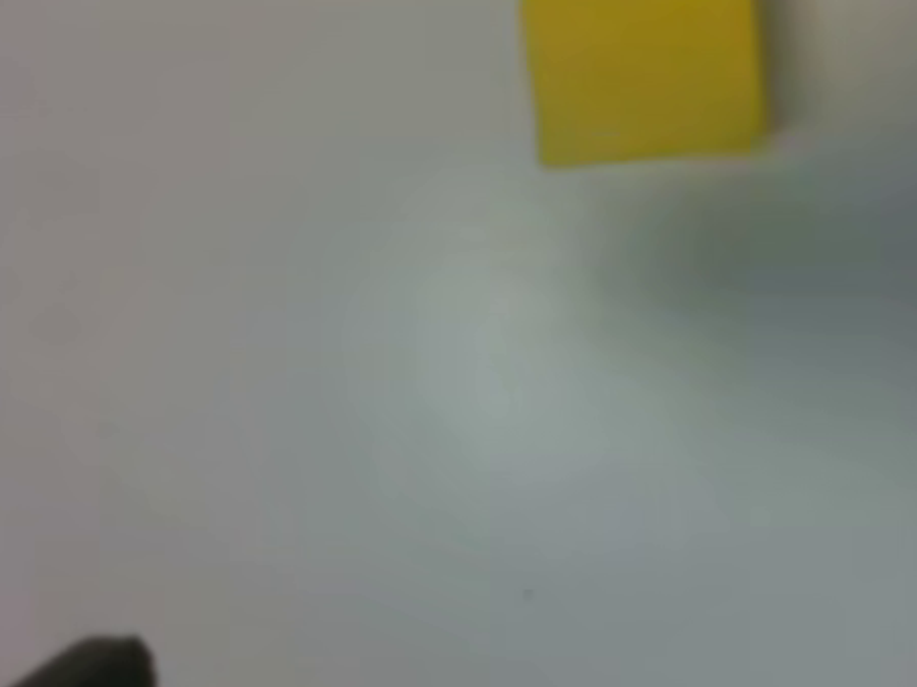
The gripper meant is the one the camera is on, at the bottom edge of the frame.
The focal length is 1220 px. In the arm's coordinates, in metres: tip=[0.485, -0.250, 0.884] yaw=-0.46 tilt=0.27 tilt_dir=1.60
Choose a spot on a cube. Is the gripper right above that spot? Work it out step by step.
Cube: pixel (637, 29)
Where the gripper would land: (722, 419)
Offset right in the picture ≈ -0.015 m
Offset up in the picture ≈ 0.075 m
Picture right, in the arm's axes = (cos(yaw), sin(yaw)) = (cos(-0.46), sin(-0.46)) = (0.896, -0.444)
Picture up, in the arm's axes = (-sin(yaw), cos(yaw)) = (0.444, 0.896)
Move = offset right * picture right + offset up * picture up = -0.015 * (0.896, -0.444) + 0.075 * (0.444, 0.896) = (0.020, 0.074) m
Target = tip + move = (0.485, -0.250) + (0.020, 0.074) = (0.505, -0.176) m
Distance to move = sqrt(0.020^2 + 0.074^2) = 0.077 m
Lined up (within 0.02 m)? 0.077 >= 0.02, so no
